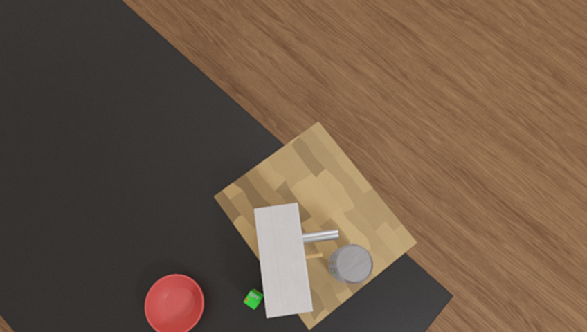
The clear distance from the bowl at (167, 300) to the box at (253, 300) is 7.7 centimetres.
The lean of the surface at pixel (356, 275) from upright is 90°.
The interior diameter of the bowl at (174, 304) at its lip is 10.2 centimetres.
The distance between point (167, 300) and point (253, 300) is 18.6 centimetres.
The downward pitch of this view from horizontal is 76°.
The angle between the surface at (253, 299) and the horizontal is 0°.
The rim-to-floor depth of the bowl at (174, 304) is 3.8 centimetres.
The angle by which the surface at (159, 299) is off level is 41°.
